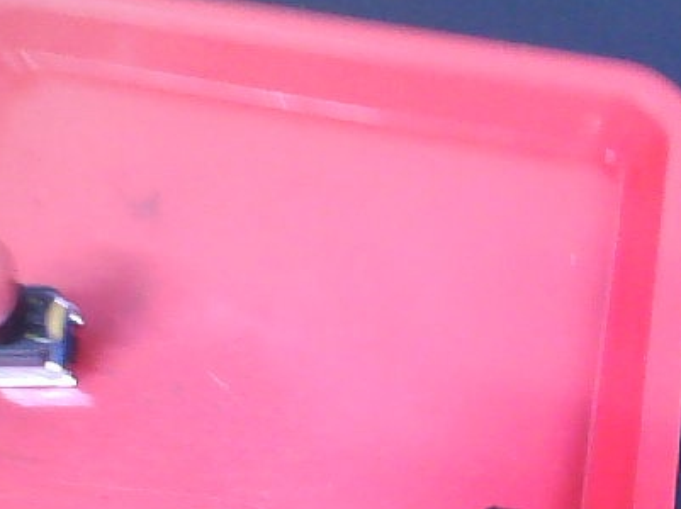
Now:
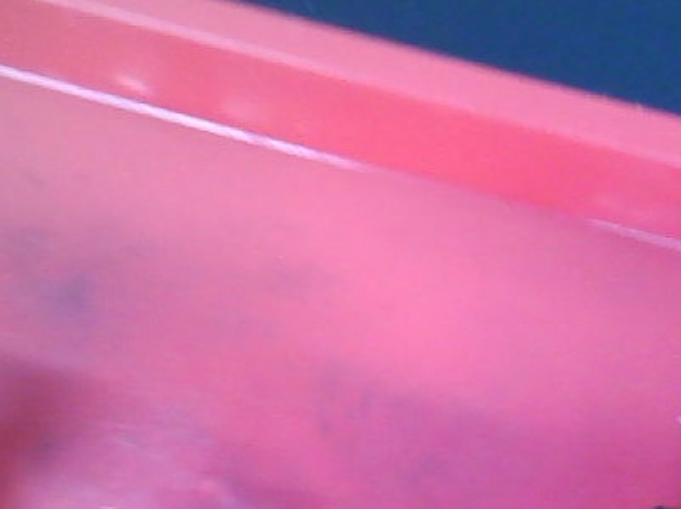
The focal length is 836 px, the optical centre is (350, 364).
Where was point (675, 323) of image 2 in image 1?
[572, 202]
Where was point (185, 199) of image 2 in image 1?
[225, 140]
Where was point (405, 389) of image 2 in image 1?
[379, 255]
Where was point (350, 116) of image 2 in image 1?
[334, 74]
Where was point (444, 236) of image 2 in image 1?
[405, 154]
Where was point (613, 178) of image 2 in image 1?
[519, 102]
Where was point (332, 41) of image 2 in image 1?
[317, 22]
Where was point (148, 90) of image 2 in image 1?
[197, 70]
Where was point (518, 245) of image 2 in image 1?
[458, 157]
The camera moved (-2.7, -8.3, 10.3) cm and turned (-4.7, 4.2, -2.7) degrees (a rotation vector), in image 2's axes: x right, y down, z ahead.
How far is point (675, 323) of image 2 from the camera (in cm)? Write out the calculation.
Same point in image 1: (572, 202)
Lens distortion: small
Without the rotation = (572, 202) rotated by (4.7, -4.2, 2.7) degrees = (520, 142)
Parallax in y = 142 - 323 = -181 px
Pixels from centre = 142 - 364 = -222 px
Depth = (focal length * move down - pixels from centre * move ahead) / parallax = (836 * (-8.3) - (-222) * 10.3) / (-181) = (-6938.8 - (-2286.6)) / (-181) = -4652.2 / (-181) = 25.7 cm
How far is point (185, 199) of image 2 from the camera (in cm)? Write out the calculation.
Same point in image 1: (225, 140)
Lens distortion: small
Without the rotation = (225, 140) rotated by (4.7, -4.2, 2.7) degrees = (170, 54)
Parallax in y = 54 - 199 = -145 px
Pixels from centre = 54 - 364 = -310 px
Depth = (focal length * move down - pixels from centre * move ahead) / parallax = (836 * (-8.3) - (-310) * 10.3) / (-145) = (-6938.8 - (-3193)) / (-145) = -3745.8 / (-145) = 25.8 cm
